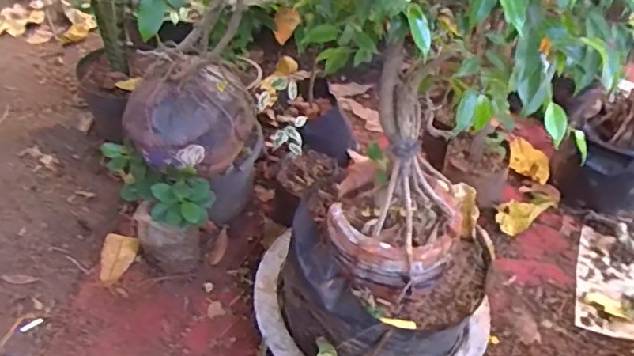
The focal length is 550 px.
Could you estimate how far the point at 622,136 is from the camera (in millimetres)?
1049

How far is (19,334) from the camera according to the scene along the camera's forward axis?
934 mm

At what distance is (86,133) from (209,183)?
461 mm

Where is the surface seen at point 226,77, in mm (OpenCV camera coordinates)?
(-153, -170, 928)

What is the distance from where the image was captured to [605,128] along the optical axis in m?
1.085

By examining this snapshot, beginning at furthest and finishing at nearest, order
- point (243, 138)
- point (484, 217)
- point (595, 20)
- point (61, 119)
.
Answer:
point (61, 119)
point (484, 217)
point (243, 138)
point (595, 20)

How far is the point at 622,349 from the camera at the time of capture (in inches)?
36.02

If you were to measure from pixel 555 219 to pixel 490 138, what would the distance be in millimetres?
221

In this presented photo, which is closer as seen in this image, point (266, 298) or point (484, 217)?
point (266, 298)

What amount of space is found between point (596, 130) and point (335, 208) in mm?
653

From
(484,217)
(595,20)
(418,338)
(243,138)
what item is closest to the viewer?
(595,20)

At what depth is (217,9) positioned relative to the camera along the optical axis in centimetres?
87.2

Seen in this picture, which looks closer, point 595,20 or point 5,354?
point 595,20

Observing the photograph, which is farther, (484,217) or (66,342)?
(484,217)

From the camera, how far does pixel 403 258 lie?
69.5cm

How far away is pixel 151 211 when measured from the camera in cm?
95.0

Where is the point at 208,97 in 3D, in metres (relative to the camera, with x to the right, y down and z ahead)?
(-0.175, -0.129, 0.884)

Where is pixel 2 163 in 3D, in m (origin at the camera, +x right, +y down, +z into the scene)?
(-0.665, -0.031, 1.168)

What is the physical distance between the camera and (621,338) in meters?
0.929

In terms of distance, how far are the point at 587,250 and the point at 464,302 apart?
430 mm

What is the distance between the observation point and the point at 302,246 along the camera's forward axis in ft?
2.613

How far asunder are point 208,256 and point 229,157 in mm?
220

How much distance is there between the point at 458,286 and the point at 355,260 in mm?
169
